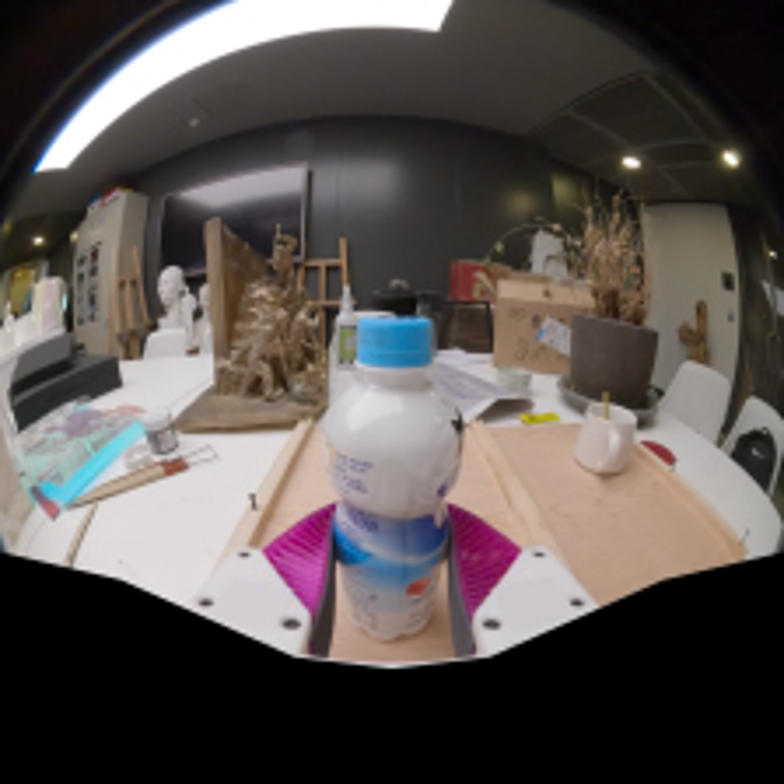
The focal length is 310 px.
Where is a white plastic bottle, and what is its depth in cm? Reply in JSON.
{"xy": [393, 474], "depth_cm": 9.8}
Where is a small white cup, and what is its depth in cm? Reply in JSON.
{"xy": [607, 442], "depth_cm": 32.6}
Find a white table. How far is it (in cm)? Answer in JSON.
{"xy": [159, 526], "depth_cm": 23.0}
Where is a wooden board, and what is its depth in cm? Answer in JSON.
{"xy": [596, 509], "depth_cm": 27.8}
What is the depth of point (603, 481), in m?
0.327
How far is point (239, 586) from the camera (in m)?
0.072
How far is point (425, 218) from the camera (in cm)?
227.9
